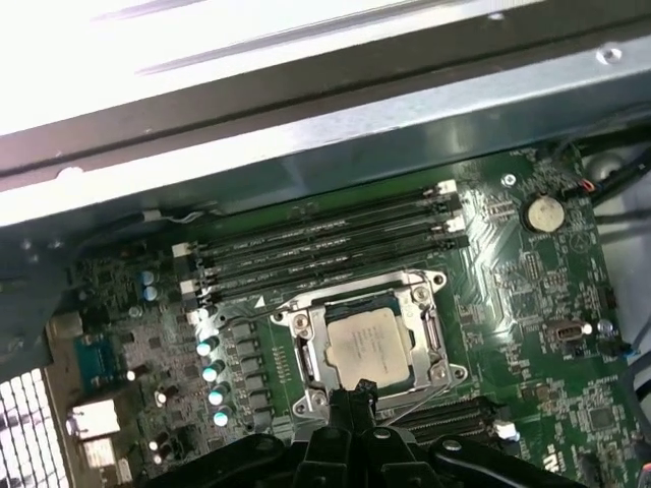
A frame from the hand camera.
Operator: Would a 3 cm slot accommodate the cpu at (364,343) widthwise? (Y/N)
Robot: N
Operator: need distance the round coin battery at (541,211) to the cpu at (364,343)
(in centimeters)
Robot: Roughly 12.4 cm
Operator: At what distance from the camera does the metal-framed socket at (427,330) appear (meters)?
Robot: Roughly 0.228 m
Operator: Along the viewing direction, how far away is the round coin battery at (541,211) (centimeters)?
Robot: Roughly 22.6 cm
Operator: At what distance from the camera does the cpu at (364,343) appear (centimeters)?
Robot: Roughly 22.6 cm
